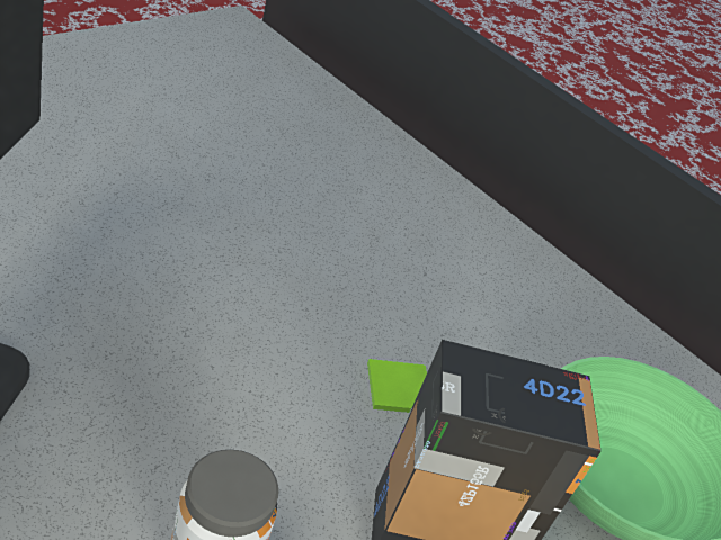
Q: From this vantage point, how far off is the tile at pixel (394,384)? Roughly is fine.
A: 79 cm
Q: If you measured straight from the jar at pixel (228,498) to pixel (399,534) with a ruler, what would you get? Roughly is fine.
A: 14 cm
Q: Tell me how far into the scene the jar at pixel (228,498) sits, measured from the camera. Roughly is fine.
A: 56 cm
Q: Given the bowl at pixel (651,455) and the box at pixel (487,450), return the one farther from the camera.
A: The bowl
